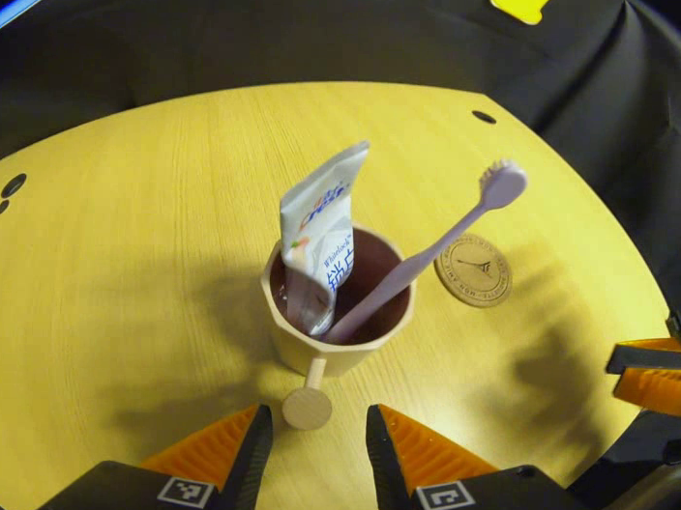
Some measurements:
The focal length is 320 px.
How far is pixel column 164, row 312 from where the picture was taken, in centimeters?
~21.8 centimeters.
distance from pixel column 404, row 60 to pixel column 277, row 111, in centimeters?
~26.7 centimeters.
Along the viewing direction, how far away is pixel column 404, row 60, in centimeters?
~44.7 centimeters.
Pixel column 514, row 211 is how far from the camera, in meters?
~0.371 meters.
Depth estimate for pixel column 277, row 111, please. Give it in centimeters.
~40.2 centimeters.
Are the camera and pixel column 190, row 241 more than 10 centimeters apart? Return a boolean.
True
